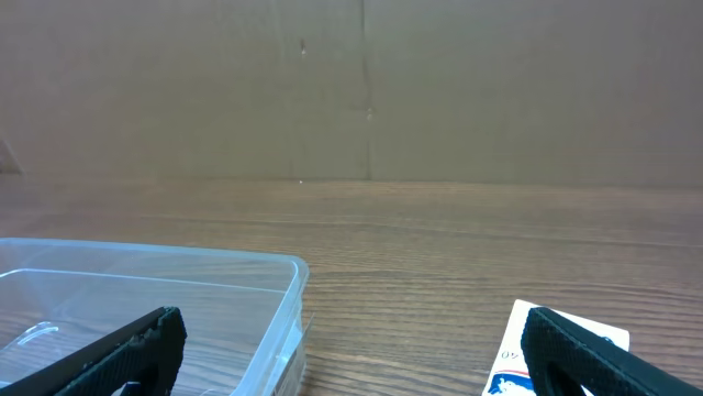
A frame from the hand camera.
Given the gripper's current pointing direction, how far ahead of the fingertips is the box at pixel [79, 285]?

0.197 m

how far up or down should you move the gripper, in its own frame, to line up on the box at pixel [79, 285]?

Down by 0.146 m

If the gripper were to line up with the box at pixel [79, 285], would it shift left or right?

Left

